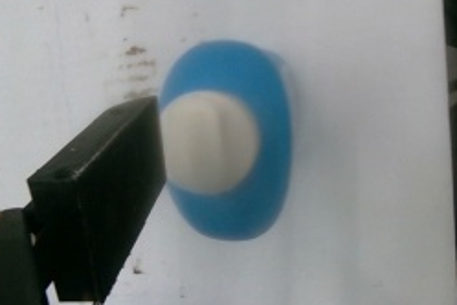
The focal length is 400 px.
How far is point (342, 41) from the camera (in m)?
0.304
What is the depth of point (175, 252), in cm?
32.7
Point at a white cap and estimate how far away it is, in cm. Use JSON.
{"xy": [210, 142], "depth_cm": 11.8}
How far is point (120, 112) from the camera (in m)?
0.090
